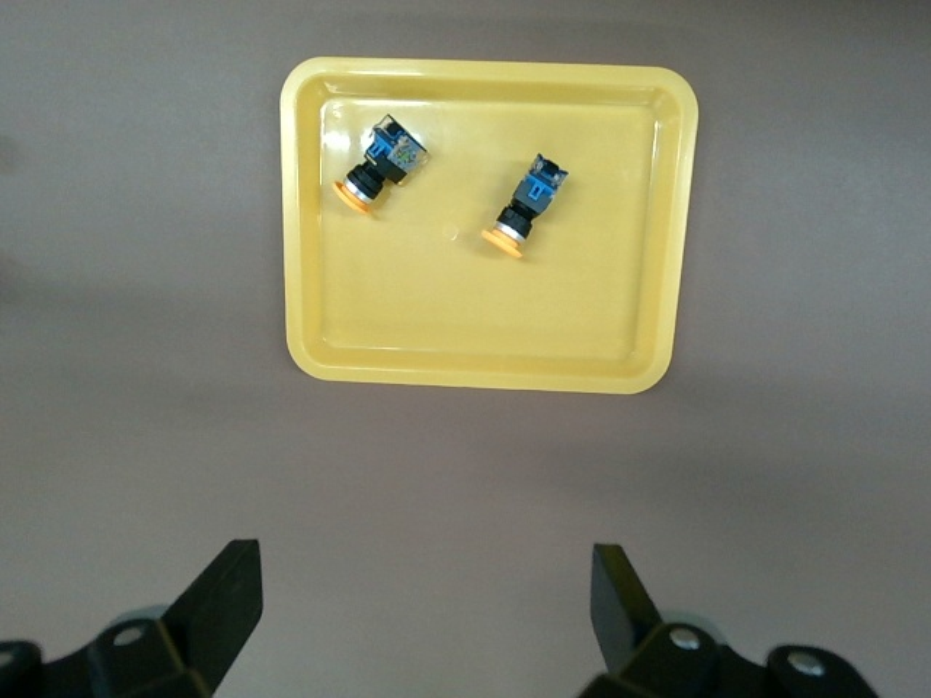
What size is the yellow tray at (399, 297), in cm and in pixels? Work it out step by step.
True size ~ 33.9 cm
Edge pixels: (284, 218), (684, 231)
Size in the image = sqrt((684 - 284)**2 + (231 - 218)**2) = 400 px
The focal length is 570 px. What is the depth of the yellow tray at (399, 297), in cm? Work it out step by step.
Depth = focal length * true size / size in the image = 570 * 33.9 / 400 = 48.3 cm
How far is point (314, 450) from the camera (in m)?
0.545
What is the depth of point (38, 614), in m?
0.595
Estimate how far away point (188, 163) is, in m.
0.494
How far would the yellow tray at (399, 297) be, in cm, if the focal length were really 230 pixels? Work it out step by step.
Depth = focal length * true size / size in the image = 230 * 33.9 / 400 = 19.5 cm
